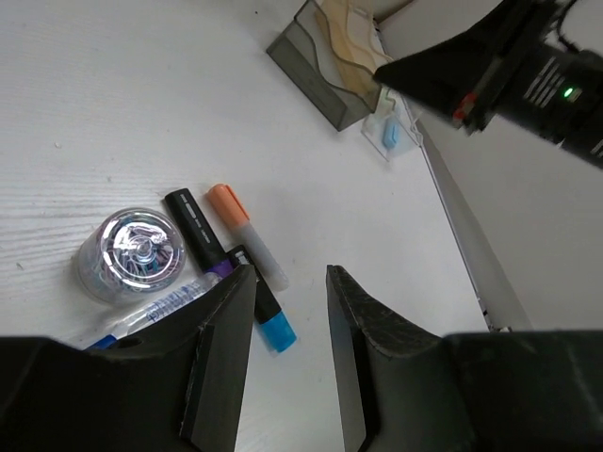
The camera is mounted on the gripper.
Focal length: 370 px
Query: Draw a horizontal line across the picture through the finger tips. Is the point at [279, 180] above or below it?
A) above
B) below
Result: A) above
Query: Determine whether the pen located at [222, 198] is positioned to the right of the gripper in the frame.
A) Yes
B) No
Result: B) No
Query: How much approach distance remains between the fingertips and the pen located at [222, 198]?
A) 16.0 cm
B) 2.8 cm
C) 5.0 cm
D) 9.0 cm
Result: A) 16.0 cm
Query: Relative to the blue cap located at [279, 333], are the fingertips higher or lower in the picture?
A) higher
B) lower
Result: A) higher
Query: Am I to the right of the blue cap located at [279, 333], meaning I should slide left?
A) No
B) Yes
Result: B) Yes
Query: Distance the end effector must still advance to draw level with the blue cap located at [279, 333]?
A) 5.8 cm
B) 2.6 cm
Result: A) 5.8 cm
